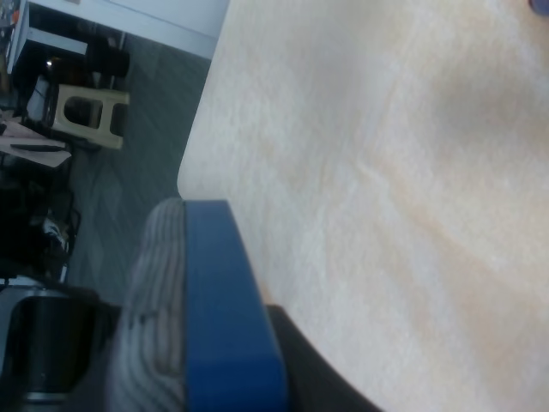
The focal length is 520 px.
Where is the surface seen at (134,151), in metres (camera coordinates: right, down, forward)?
(-0.849, -0.382, 3.085)

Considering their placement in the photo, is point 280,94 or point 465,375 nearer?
point 465,375

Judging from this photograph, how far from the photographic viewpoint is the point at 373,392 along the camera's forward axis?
376 millimetres

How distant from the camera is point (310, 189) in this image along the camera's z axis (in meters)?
0.474

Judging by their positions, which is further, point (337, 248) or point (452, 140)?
point (337, 248)

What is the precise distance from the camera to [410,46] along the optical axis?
0.387 metres

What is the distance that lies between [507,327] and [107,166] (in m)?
3.556

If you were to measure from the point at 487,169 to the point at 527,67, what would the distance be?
2.41 inches

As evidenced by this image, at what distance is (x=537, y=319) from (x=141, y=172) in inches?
110.33

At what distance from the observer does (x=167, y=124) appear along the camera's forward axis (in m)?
2.653

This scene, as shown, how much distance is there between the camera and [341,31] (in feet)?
1.514

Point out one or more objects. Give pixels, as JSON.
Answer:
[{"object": "stool", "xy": [87, 116]}]

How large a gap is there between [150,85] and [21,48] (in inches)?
26.22

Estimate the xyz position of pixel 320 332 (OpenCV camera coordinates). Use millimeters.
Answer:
(34, 96, 437)

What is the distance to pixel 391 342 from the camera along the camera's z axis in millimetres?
368

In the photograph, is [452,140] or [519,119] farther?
[452,140]

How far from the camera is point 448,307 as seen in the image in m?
0.330

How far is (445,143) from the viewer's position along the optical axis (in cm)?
34.7
